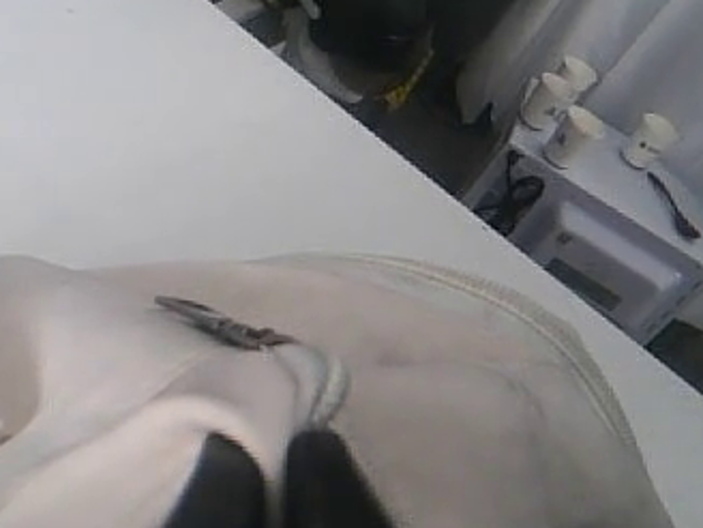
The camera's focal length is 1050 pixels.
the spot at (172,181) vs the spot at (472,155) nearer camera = The spot at (172,181)
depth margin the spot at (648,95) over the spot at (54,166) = 1.5m
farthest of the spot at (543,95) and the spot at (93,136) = The spot at (543,95)
